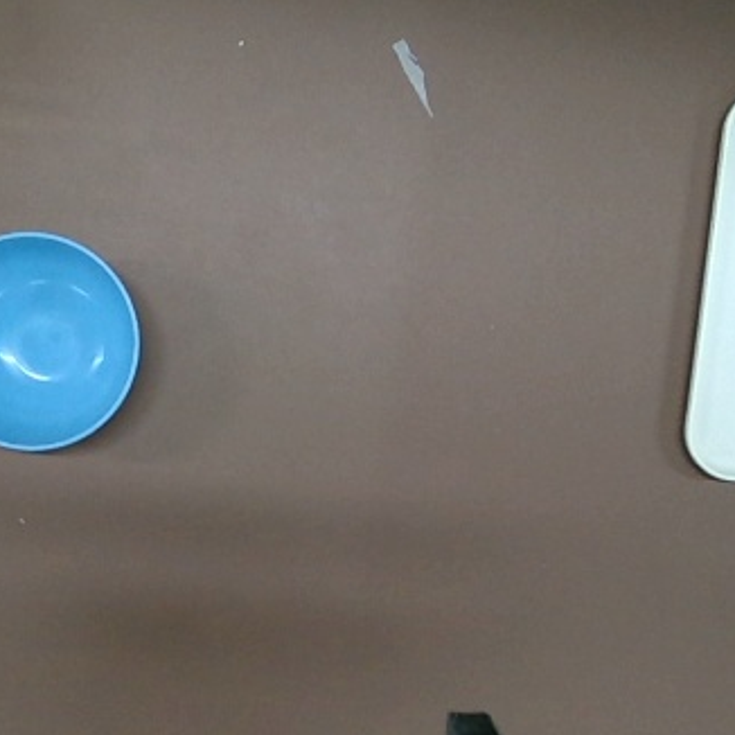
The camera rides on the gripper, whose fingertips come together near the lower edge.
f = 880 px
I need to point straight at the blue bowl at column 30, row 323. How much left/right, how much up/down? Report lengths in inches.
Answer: 5.2 inches left; 3.1 inches up
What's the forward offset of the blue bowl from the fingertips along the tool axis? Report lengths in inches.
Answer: 16.3 inches
